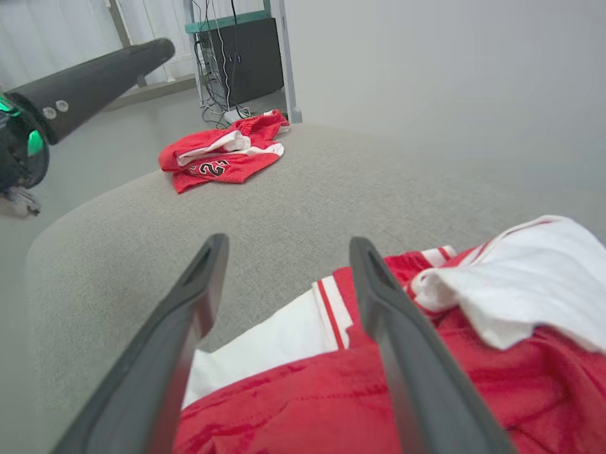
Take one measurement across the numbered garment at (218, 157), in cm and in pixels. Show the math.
Physical size ≈ 15.9 cm
Edge pixels: (170, 172), (275, 141)
Apparent size = √((275 − 170)² + (172 − 141)²) = 109 px
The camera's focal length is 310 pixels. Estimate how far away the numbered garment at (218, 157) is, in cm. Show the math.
Depth = focal length × physical size / apparent size = 310 × 15.9 / 109 = 45.2 cm
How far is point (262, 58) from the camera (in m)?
1.952
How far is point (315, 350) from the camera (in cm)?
18.5
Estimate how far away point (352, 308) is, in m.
0.198
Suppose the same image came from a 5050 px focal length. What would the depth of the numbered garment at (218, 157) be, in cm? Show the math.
Depth = focal length × physical size / apparent size = 5050 × 15.9 / 109 = 736.7 cm
